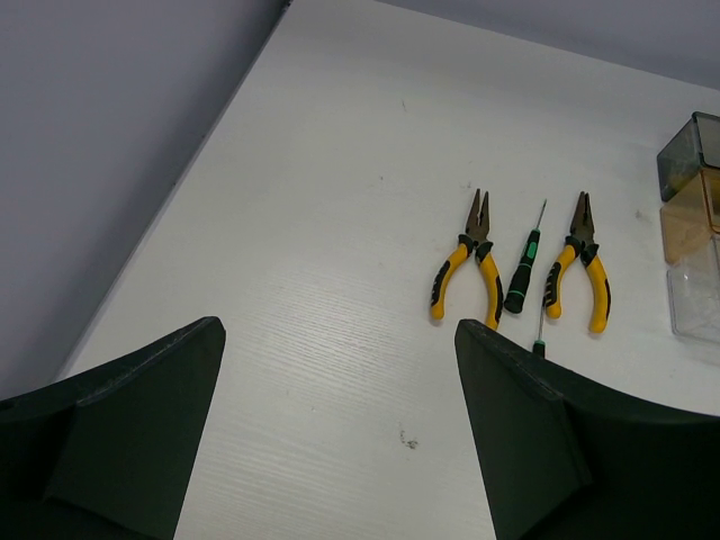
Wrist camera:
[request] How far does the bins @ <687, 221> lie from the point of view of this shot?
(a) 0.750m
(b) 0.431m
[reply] (b)
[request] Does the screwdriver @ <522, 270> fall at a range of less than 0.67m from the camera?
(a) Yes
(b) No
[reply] (a)
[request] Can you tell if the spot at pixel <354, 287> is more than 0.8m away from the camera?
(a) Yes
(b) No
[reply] (b)
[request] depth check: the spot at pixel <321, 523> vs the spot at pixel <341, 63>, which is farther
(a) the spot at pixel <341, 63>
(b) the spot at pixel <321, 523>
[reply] (a)
